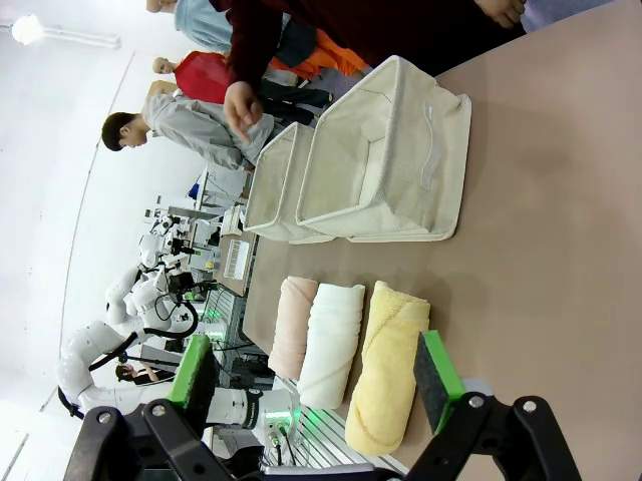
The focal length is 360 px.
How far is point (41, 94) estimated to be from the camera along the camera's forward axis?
3.871 meters

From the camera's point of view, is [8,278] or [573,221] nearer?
[573,221]

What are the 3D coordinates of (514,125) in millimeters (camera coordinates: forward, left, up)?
(392, -239, 151)

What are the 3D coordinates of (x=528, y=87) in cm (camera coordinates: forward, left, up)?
(37.5, -25.9, 20.1)

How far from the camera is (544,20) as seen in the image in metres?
1.066

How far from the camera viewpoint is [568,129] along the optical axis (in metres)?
0.319

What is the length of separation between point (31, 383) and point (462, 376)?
232.74 inches

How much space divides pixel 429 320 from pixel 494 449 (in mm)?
385

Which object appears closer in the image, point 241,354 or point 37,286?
point 241,354

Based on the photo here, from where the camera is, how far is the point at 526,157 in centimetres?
37.0

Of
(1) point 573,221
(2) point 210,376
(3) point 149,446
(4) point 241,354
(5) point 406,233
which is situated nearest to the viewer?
(3) point 149,446

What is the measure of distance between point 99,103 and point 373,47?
5212mm

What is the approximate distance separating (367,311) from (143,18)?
5122 millimetres

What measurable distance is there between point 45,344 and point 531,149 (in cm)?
600.7

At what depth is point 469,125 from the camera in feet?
1.521

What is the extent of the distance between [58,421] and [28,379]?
4.327 ft

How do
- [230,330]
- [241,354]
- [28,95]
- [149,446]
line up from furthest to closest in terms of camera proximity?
[28,95] > [241,354] > [230,330] > [149,446]

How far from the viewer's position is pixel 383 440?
0.413m

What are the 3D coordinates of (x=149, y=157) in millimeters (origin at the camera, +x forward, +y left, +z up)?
(4729, 2468, 1291)

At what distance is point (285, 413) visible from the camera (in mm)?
1019

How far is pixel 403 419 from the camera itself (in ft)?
1.407

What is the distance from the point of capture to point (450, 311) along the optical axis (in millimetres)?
434

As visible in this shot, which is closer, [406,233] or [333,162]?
[406,233]
